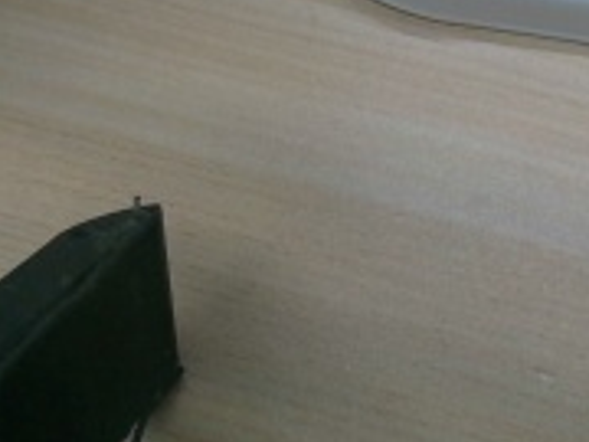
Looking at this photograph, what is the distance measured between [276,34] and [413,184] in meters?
0.039

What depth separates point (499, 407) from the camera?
3.68 inches

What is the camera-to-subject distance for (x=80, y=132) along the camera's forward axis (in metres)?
0.124

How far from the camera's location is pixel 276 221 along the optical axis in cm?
11.1

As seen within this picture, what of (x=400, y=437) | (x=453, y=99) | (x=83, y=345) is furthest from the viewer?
(x=453, y=99)

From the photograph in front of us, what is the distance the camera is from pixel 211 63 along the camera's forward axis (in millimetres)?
126

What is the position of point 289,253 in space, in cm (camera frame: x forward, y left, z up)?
(10.8, 0.0, -0.5)

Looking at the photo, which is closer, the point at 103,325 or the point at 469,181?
the point at 103,325

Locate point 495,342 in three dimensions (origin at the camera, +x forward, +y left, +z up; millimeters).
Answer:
(97, -28, -17)

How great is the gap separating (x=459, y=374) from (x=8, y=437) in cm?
5.7

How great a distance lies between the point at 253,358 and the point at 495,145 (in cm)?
4.9

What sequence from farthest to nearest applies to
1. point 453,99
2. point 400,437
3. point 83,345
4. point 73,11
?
point 73,11, point 453,99, point 400,437, point 83,345

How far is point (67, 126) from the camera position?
12.5cm

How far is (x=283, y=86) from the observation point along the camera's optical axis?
0.122 metres

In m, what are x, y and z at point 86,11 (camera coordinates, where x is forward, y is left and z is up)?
(0.136, 0.037, 0.038)

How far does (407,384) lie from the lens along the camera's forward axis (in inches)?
3.82

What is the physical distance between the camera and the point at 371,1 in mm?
126

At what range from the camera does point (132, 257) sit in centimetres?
7.7

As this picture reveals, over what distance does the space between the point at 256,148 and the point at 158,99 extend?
2.0 cm

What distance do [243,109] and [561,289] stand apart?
5.9cm

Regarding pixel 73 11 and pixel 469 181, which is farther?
pixel 73 11

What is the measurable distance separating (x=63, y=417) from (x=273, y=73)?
0.072 meters

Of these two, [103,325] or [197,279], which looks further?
[197,279]
